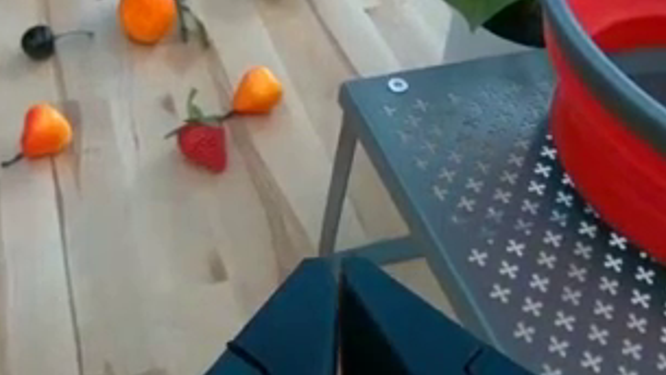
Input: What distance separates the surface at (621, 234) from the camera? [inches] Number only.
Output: 10.8
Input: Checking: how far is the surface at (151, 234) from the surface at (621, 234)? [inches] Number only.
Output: 10.2
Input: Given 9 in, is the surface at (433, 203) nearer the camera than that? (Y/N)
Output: N
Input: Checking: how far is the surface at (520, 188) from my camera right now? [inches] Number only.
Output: 11.2
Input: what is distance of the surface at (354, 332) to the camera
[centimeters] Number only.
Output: 8.9
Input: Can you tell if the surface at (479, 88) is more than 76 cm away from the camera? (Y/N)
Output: N
